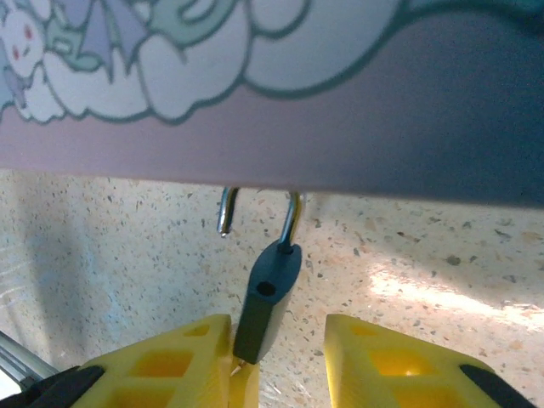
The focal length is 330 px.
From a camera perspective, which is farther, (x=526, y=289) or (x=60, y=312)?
(x=60, y=312)

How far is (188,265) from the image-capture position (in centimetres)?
17.2

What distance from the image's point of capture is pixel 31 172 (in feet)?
0.781

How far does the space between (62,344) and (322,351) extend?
0.907 ft

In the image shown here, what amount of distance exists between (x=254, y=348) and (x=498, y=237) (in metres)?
0.076

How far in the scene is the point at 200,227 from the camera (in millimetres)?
159

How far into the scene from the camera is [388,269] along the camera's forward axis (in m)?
0.115

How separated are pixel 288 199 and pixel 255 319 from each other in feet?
0.172

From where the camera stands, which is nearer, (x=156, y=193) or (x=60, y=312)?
(x=156, y=193)

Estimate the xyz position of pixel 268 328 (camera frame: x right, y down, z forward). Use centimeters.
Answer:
(-0.1, 3.2, 8.7)

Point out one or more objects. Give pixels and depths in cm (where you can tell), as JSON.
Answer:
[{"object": "patterned tin", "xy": [340, 127]}, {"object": "padlock", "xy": [268, 297], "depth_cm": 8.4}]

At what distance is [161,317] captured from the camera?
0.200 meters

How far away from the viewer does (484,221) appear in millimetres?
95

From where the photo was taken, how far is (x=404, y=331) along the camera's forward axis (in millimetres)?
118

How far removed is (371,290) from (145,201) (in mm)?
121

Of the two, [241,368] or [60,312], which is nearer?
[241,368]

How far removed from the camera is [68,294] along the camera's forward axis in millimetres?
263

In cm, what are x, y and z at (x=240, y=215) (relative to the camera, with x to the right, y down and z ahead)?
(-1.4, 0.3, 14.3)
